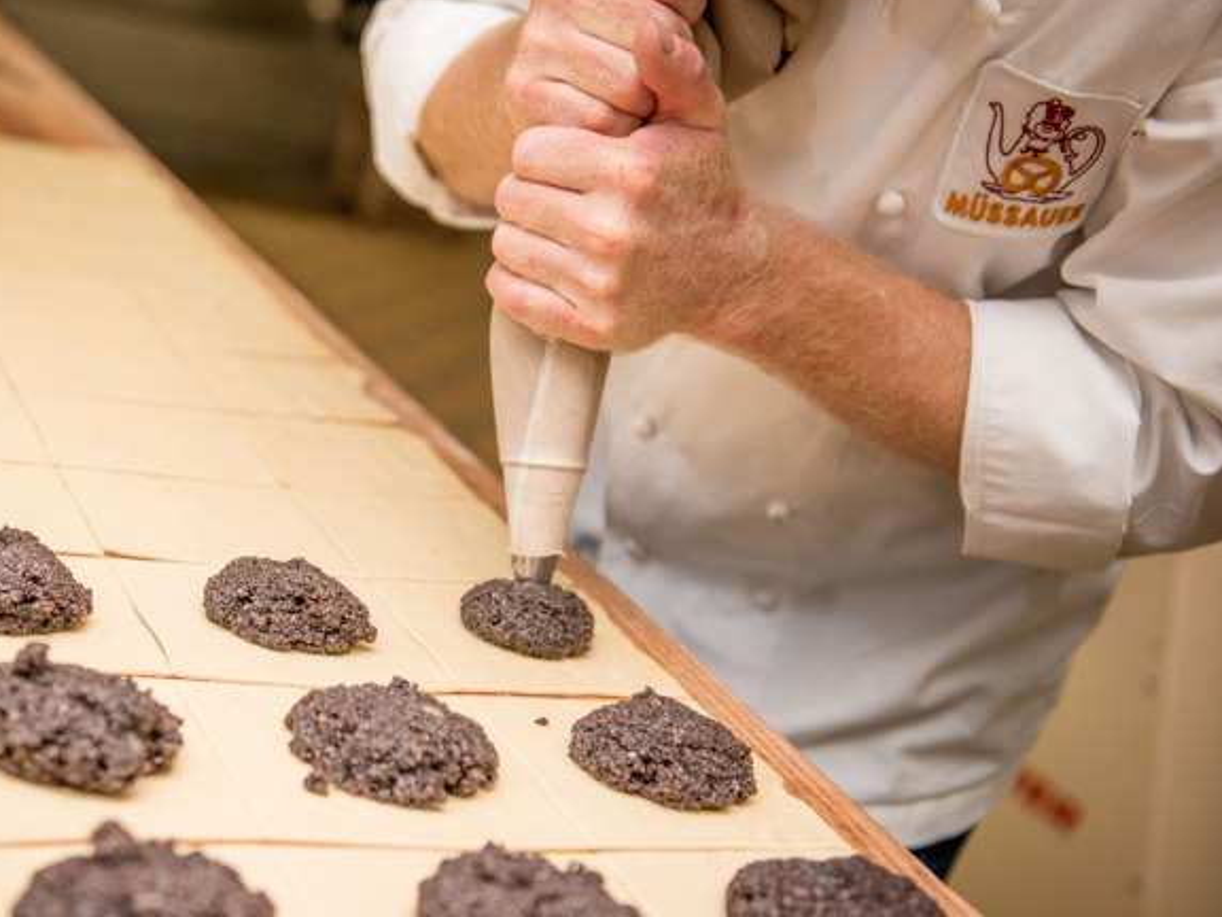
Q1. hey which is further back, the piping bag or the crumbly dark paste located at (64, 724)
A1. piping bag

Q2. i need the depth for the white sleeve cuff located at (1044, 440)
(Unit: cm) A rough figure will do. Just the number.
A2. 91

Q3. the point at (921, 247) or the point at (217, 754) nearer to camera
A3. point at (217, 754)

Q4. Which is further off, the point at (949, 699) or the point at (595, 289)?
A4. point at (949, 699)

